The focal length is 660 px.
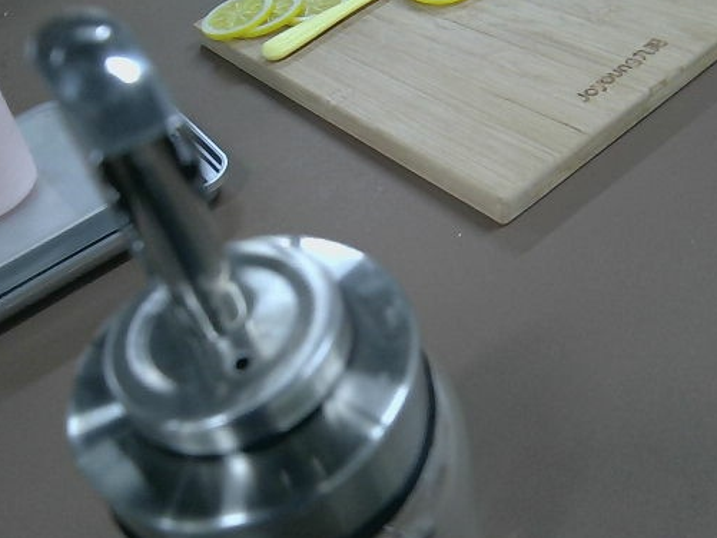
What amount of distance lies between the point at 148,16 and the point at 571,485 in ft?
1.773

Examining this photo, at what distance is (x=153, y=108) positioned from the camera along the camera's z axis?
6.9cm

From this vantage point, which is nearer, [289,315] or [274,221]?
[289,315]

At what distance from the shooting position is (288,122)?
0.432 m

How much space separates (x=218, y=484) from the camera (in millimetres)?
82

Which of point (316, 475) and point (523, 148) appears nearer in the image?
point (316, 475)

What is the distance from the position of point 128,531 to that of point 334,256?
0.048 meters

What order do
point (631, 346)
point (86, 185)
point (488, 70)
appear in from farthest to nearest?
1. point (488, 70)
2. point (86, 185)
3. point (631, 346)

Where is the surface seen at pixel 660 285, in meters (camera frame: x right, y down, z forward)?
(0.131, 0.007, 0.286)

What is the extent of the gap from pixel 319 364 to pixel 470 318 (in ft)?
0.713

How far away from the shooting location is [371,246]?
0.338m

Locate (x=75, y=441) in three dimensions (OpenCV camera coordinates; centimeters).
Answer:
(-3.9, 2.4, 9.0)

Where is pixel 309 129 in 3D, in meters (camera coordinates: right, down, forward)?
(-0.031, -0.089, 0.422)

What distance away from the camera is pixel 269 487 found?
0.081 metres

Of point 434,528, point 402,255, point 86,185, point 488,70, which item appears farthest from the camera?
point 488,70

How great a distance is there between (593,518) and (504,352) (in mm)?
76

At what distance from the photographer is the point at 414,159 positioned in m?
0.363

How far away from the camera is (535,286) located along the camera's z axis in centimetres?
29.9

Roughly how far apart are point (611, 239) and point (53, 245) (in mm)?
276

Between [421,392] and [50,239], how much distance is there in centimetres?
29.6

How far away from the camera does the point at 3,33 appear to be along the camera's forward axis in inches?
25.14

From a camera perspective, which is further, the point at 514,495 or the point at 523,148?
the point at 523,148

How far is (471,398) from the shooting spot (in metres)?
0.267
